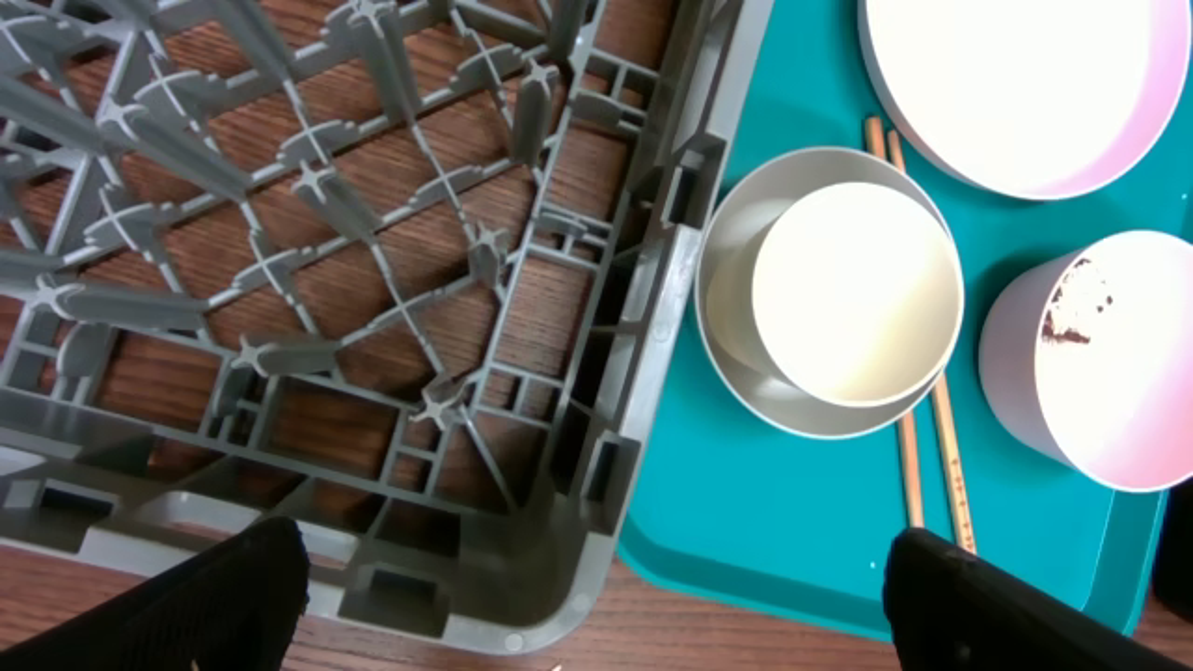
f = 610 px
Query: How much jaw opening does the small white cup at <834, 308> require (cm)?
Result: Around 8.0 centimetres
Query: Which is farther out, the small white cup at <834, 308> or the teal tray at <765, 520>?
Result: The teal tray
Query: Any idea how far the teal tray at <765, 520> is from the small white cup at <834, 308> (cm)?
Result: Around 13.0 centimetres
